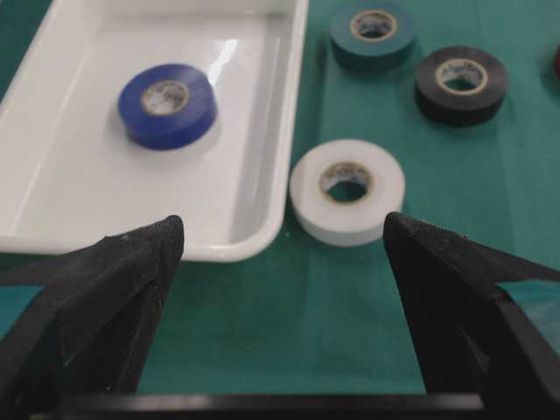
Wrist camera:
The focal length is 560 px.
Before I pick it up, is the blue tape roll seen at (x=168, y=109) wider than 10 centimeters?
no
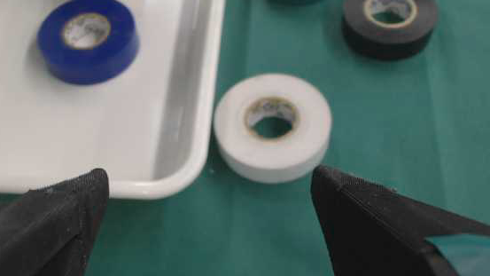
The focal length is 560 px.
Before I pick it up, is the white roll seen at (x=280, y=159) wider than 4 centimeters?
yes
